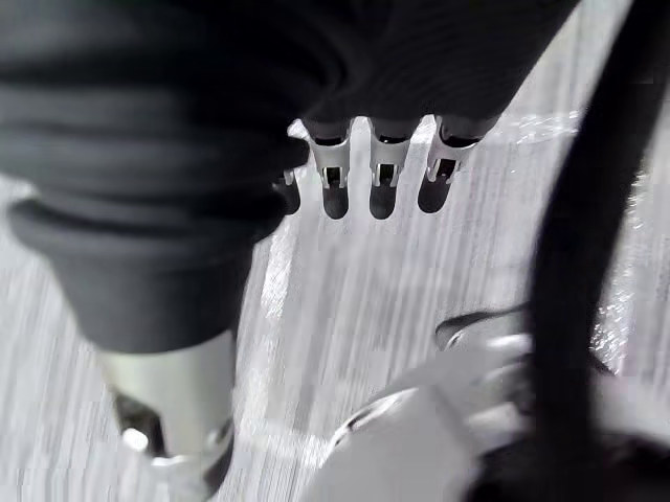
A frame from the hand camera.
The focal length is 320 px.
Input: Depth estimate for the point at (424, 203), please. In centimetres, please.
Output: 26.1 cm
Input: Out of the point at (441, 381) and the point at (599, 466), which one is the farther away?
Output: the point at (441, 381)
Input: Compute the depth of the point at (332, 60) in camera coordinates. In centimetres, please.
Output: 5.5 cm
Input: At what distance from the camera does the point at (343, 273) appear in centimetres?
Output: 57.2 cm
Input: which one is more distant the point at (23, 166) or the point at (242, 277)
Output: the point at (242, 277)
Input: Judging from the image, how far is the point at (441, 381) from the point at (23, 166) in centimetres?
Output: 9.8 cm
